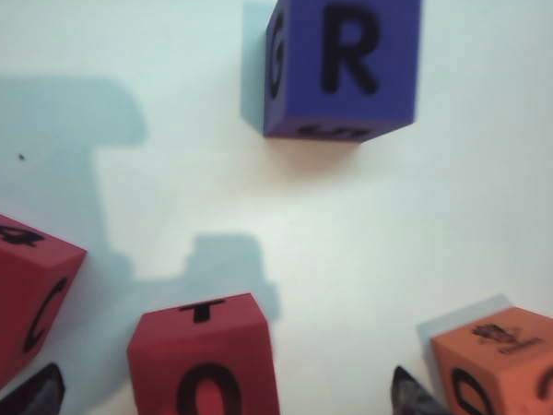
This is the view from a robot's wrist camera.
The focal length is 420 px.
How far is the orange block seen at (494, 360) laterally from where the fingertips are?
10.7 cm to the right
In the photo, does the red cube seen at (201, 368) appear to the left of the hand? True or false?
true
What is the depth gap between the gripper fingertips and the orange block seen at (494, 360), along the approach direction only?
6.4 cm
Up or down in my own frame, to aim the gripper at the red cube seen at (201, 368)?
down
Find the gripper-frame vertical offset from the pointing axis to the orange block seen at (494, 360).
6.4 cm down
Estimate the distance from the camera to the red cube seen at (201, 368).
15.0 cm
